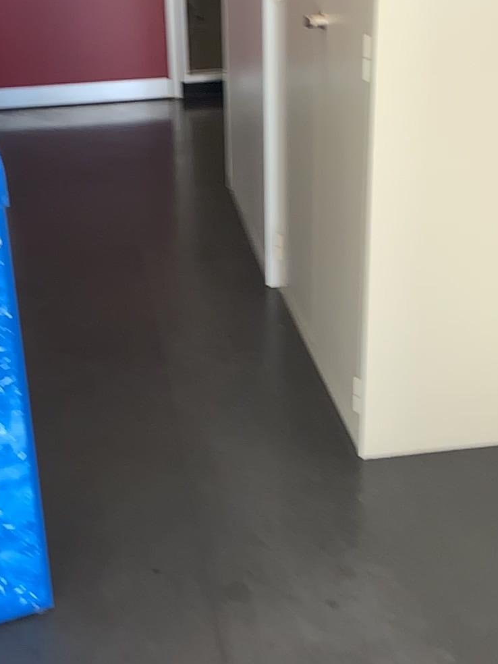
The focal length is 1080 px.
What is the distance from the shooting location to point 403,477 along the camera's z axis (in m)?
2.55

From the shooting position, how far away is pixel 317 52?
2.64 meters

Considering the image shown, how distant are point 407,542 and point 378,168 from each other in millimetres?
802

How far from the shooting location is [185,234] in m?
3.91

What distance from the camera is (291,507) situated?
2.45 metres

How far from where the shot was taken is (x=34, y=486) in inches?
90.1

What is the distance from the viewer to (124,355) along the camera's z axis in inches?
121

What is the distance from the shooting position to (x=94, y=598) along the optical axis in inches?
86.2

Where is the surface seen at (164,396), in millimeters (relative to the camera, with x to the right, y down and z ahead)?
(-224, 171, 2876)

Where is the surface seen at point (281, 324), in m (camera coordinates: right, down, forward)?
(0.10, -0.02, 3.24)

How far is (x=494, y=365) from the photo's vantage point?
2555 millimetres

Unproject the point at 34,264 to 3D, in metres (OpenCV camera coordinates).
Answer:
(-0.74, -0.23, 3.69)

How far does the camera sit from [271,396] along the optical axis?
288 cm
